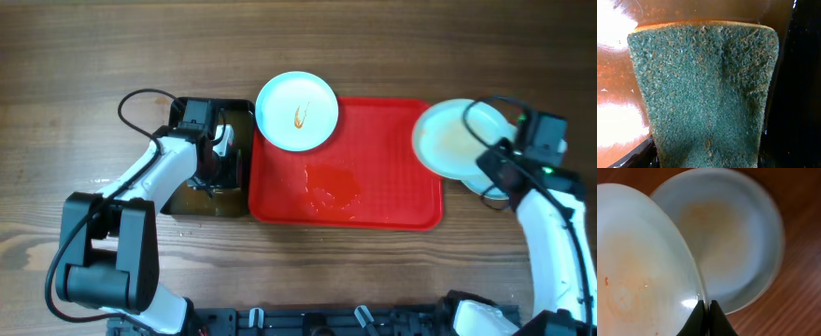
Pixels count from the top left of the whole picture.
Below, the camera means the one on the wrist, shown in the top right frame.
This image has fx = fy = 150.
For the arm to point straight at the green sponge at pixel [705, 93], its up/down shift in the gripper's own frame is 4 cm up.
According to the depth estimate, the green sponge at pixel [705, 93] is 7 cm from the camera.
